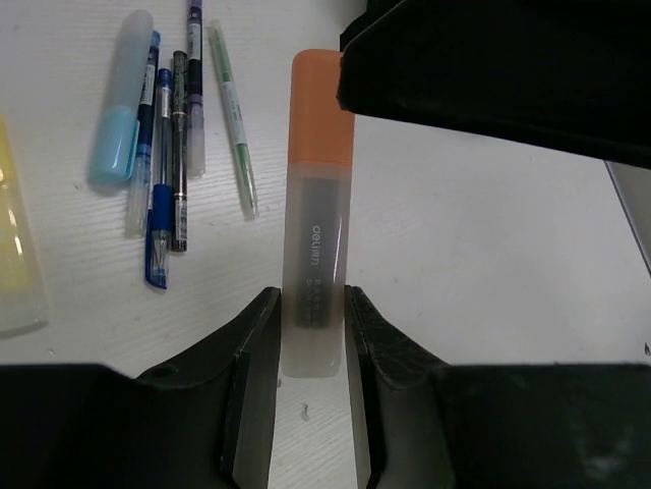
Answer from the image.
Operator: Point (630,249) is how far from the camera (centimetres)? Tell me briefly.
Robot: The estimated depth of point (630,249) from the camera is 55.2 centimetres.
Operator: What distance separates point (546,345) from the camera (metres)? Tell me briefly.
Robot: The camera is separated from point (546,345) by 0.412 metres.
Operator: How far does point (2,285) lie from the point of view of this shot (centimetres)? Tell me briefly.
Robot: In this image, the depth of point (2,285) is roughly 20.2 centimetres.
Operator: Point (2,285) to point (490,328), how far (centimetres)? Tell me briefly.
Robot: Measured point to point, point (2,285) and point (490,328) are 37.0 centimetres apart.
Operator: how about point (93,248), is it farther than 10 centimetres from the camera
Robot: Yep.
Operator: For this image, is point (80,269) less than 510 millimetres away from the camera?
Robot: Yep.
